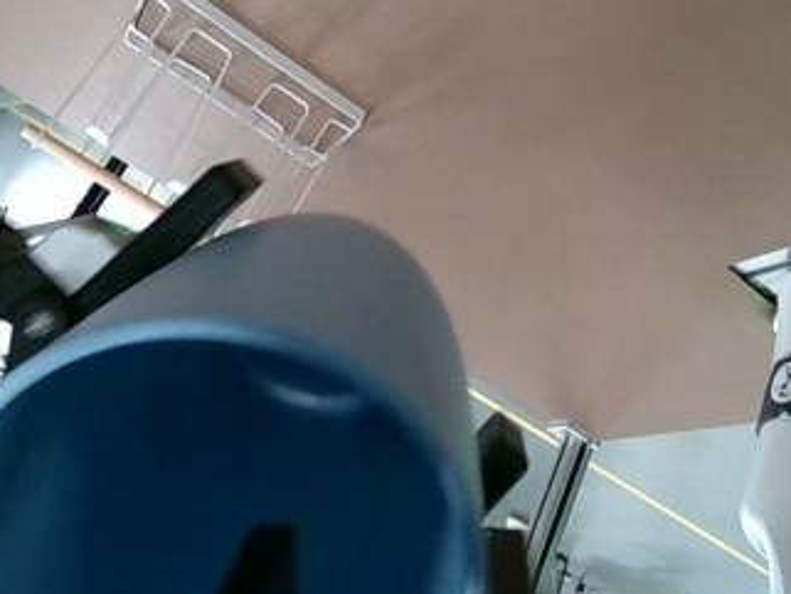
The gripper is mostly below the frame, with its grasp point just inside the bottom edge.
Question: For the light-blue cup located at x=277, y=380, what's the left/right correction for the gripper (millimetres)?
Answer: Left 33 millimetres.

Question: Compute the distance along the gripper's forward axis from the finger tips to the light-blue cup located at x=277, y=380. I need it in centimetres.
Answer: 8.1 centimetres.

